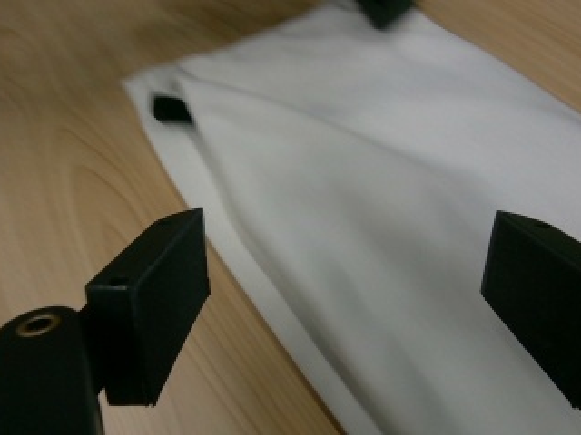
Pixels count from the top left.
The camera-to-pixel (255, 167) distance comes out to 18.6 cm.
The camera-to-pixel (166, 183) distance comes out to 18.6 cm.
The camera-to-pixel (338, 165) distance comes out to 18.5 cm.
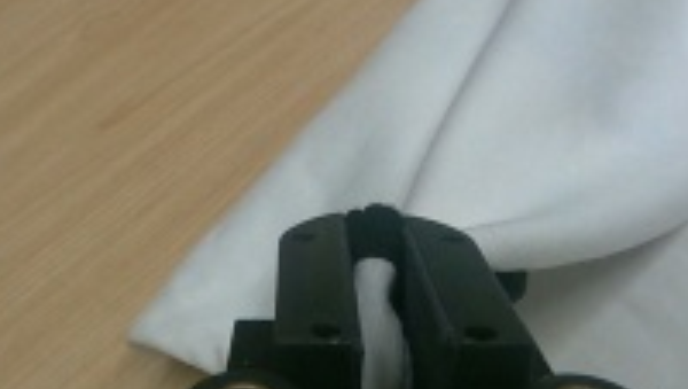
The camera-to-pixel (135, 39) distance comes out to 30.1 cm.
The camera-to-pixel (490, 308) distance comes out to 7.9 cm.
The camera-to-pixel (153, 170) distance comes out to 24.7 cm.
